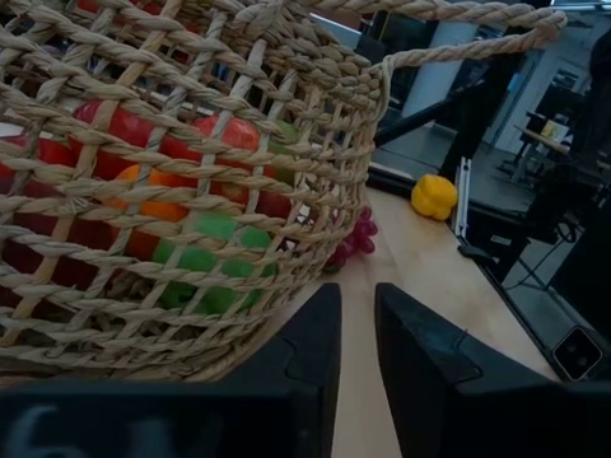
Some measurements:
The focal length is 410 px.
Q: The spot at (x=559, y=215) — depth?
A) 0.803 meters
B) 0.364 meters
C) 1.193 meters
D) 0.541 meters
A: A)
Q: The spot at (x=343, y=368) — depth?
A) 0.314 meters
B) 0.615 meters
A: A)
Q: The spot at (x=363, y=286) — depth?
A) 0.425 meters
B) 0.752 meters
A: A)
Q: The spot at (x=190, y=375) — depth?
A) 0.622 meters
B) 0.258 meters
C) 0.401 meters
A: B)
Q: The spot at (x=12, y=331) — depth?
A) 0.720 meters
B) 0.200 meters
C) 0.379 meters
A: B)
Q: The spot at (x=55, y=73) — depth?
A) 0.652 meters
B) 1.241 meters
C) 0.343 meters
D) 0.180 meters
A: D)
